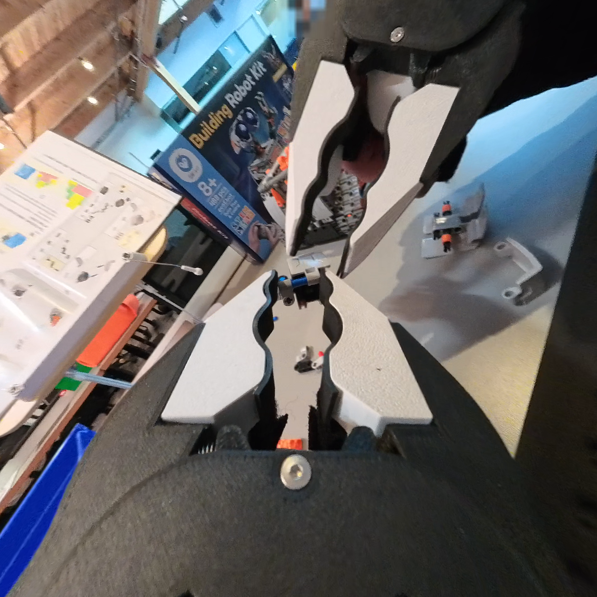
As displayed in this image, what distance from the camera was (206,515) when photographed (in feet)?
0.143

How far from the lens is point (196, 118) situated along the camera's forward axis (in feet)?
1.223

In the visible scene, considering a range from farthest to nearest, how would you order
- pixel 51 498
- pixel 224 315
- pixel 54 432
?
pixel 54 432 > pixel 51 498 > pixel 224 315

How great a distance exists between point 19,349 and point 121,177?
26.9cm

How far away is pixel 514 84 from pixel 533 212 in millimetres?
88

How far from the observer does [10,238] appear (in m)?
0.360

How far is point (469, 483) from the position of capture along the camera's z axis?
0.051 meters

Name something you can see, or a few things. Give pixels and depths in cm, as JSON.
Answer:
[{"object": "instruction booklet", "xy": [64, 226], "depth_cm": 36.0}, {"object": "blue kit box", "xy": [226, 155], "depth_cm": 40.5}]

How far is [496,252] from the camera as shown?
19.1cm

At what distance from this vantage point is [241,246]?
1.478 ft

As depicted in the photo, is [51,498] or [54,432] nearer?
[51,498]

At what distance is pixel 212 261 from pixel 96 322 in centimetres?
131.9

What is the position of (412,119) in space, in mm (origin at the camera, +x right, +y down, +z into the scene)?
(55, -86, 120)

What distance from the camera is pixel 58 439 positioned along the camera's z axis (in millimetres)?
1441

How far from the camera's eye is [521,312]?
16.0 centimetres

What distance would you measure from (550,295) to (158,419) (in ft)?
0.702

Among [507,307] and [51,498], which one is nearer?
[507,307]

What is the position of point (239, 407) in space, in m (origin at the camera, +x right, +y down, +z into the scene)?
(-0.016, 0.029, 0.066)
